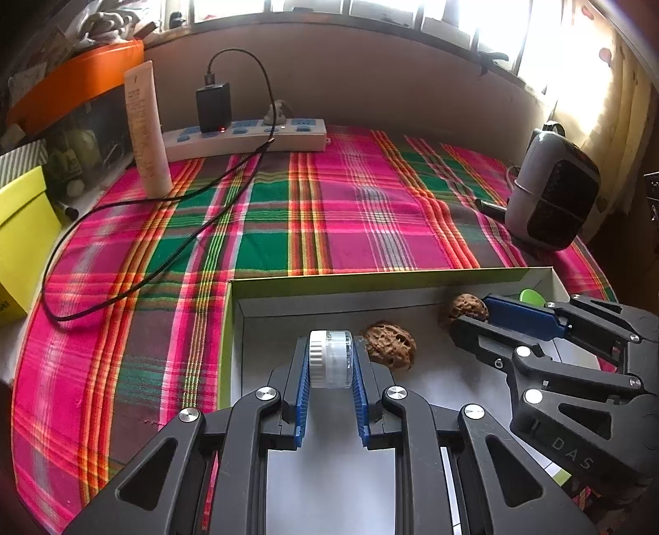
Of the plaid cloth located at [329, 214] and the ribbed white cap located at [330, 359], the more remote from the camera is the plaid cloth.
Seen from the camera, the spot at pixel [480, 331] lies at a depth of 111 mm.
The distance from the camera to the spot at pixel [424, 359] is 136 mm.
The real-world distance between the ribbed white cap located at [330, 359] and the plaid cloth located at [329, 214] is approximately 139 mm.
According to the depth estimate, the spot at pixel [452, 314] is 134 mm from the camera.
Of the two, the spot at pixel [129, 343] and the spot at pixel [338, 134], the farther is the spot at pixel [338, 134].
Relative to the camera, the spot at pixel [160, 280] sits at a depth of 153 mm.
